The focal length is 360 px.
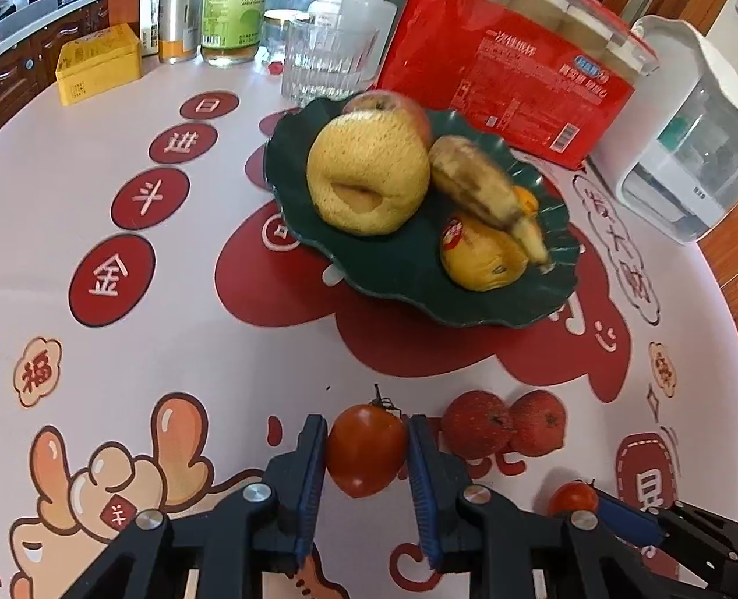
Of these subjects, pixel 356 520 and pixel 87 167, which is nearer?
pixel 356 520

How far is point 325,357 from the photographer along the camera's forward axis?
17.1cm

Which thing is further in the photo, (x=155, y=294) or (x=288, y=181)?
(x=288, y=181)

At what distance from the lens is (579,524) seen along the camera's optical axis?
0.057 metres

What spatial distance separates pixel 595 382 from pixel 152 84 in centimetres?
49.1

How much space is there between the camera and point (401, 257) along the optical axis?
0.209 m

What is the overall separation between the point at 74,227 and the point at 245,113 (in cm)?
17.4

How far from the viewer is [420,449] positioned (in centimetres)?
9.3

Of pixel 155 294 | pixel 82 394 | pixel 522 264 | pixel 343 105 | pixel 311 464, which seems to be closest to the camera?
pixel 311 464

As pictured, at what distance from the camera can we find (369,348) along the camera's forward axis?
7.08 inches

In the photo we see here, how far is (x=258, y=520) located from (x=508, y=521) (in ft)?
0.180

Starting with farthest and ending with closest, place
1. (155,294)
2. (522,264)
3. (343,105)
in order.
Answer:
(343,105) → (522,264) → (155,294)

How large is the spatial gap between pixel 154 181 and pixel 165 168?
15 millimetres

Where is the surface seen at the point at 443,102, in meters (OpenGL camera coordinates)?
(0.072, 0.193, -0.307)

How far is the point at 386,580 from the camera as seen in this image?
4.71 inches

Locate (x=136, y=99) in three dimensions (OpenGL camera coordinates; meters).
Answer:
(-0.230, 0.210, -0.263)

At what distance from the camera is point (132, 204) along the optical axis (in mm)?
192

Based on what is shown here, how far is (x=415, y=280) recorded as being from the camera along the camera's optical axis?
0.197 metres

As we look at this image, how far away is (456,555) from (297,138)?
24.7 centimetres

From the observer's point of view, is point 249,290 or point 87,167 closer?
point 249,290

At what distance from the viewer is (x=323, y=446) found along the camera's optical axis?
0.334 ft

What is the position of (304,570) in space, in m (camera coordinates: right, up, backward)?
(-0.026, -0.111, -0.115)

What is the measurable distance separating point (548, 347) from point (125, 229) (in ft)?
0.919
